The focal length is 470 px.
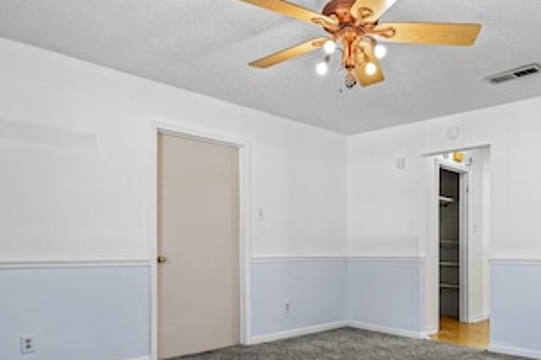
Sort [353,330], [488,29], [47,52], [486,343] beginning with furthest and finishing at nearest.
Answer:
[353,330] → [486,343] → [47,52] → [488,29]

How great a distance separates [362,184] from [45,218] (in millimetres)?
3527

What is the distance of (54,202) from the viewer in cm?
373

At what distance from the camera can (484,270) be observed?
19.8 ft

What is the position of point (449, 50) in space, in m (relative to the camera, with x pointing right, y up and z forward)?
(1.31, 0.91, 3.43)

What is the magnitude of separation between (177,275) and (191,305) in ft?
1.10

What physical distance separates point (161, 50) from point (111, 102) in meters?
0.72

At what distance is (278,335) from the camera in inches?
194

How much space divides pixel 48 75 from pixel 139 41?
79cm

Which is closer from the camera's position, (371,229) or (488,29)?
(488,29)

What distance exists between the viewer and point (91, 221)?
389 cm

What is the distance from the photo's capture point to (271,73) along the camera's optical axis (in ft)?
13.3

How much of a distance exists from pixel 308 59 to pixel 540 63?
178 centimetres

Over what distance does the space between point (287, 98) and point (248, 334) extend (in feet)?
7.76

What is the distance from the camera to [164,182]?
14.6 ft

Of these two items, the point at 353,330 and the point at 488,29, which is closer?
the point at 488,29

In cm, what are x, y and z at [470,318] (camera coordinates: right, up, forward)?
(265, -182, 577)

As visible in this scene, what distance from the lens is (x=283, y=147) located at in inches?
210

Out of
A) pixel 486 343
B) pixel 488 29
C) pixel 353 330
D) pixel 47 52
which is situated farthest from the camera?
pixel 353 330

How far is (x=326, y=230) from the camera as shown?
564 centimetres

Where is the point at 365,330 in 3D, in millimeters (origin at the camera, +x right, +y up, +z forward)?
(1153, -1802, 5356)

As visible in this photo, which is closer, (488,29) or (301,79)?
(488,29)

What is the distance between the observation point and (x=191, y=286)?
14.8 feet
